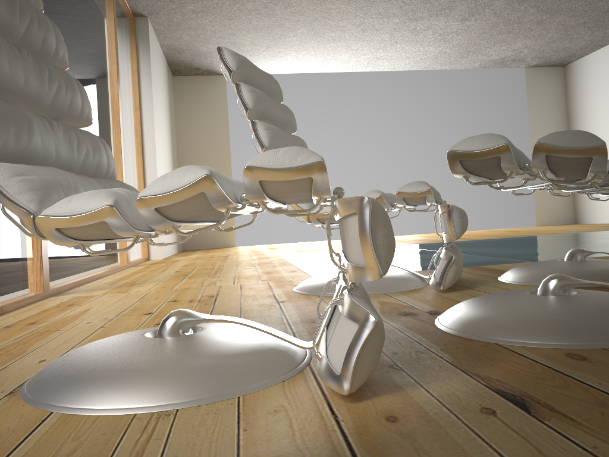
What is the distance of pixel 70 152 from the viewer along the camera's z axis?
1.08m

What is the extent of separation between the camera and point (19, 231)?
2214mm

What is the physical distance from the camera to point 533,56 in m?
7.57

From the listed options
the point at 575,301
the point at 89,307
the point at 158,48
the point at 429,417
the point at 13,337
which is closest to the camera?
the point at 429,417

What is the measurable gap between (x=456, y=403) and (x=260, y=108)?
5.00 feet

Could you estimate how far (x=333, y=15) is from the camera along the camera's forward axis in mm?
5599

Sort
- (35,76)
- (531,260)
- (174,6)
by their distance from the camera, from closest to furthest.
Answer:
(35,76)
(531,260)
(174,6)

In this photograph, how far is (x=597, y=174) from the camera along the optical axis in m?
1.04

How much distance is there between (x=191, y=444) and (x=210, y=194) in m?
0.34

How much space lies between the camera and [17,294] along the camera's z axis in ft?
7.08

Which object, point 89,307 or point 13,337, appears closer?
point 13,337

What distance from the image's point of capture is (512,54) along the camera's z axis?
7.39m

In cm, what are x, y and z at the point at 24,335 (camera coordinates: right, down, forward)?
(-79, 35, 149)

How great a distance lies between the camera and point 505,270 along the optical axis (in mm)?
2366

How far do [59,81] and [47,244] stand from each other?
1.54 meters

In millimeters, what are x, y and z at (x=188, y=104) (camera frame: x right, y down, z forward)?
(-1631, -1526, 7434)

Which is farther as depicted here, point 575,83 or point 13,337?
point 575,83

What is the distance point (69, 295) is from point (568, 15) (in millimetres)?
6034

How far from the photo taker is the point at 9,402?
88 cm

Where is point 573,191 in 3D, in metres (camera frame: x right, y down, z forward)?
(1.09, -0.09, 2.14)

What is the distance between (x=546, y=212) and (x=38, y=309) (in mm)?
7691

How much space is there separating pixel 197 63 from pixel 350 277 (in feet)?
21.7
